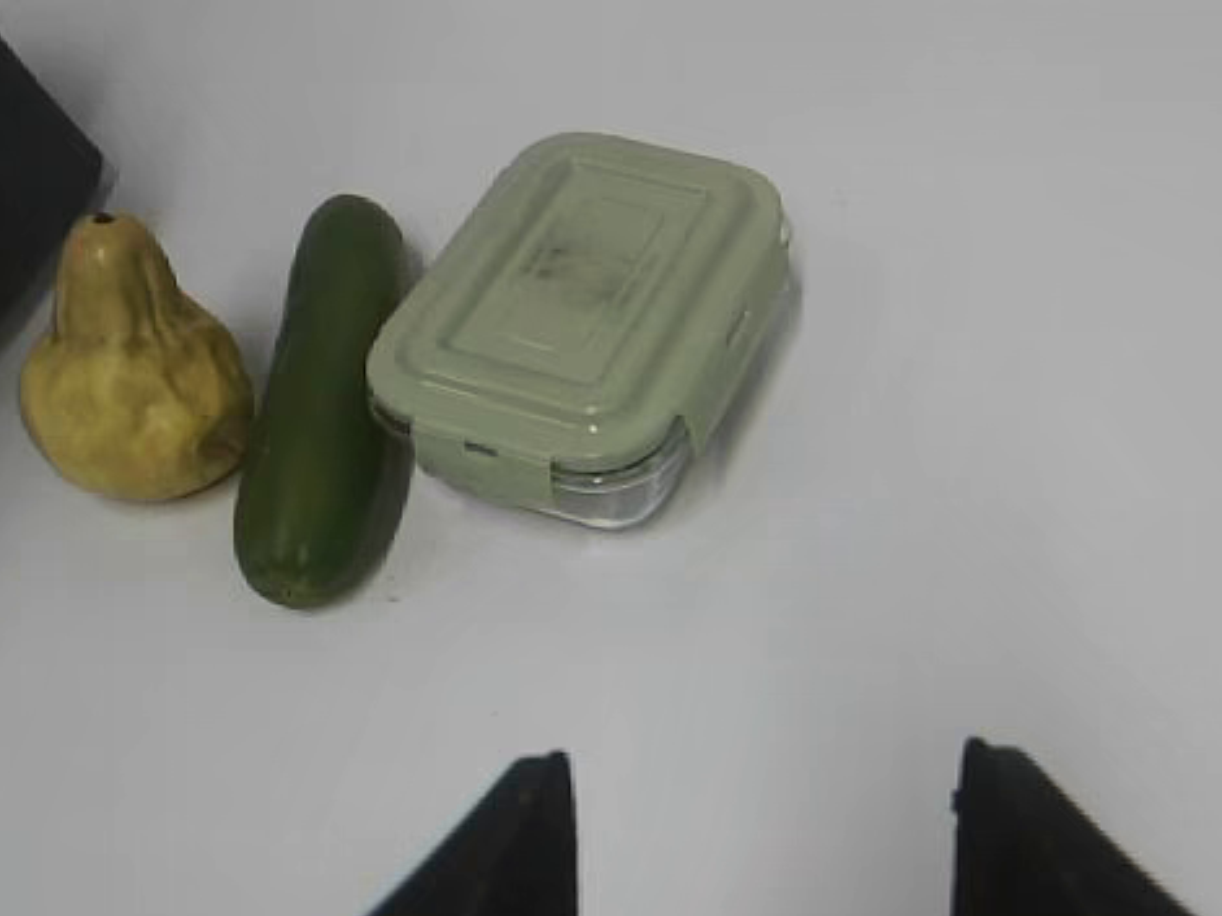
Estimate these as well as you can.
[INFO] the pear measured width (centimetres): 6.4
